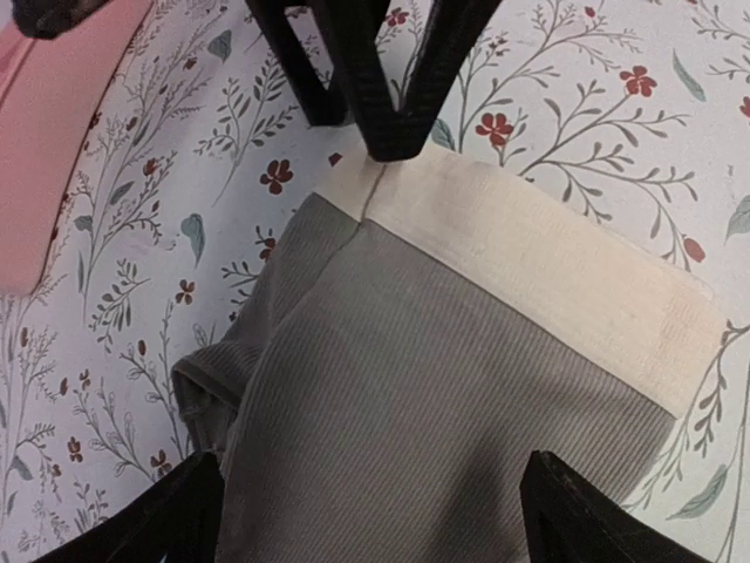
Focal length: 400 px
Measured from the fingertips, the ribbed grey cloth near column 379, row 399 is 3 cm away.
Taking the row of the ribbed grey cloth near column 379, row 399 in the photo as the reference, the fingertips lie below it.
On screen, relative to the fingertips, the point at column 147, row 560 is lower.
